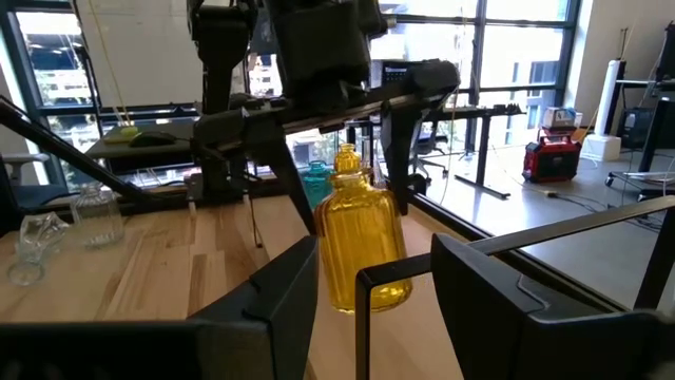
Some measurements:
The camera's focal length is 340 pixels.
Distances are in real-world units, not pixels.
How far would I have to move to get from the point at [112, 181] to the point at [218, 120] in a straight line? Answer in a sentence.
A straight line from the point at [112, 181] to the point at [218, 120] would be 55.2 cm long.
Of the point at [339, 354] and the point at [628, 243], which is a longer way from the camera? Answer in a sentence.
Of the point at [339, 354] and the point at [628, 243], the one sitting further away is the point at [628, 243].
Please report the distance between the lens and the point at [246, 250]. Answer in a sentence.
The z-distance from the camera to the point at [246, 250] is 52.4 cm.
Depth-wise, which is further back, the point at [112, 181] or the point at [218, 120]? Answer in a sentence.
Comparing how far the point at [112, 181] and the point at [218, 120] are from the camera, the farther is the point at [112, 181].
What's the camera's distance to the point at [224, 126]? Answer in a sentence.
The estimated depth of the point at [224, 126] from the camera is 22.2 cm.
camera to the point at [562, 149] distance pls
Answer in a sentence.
The camera sees the point at [562, 149] at a depth of 351.7 cm.
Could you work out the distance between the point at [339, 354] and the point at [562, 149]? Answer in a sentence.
Going straight from the point at [339, 354] to the point at [562, 149] covers 399.9 cm.
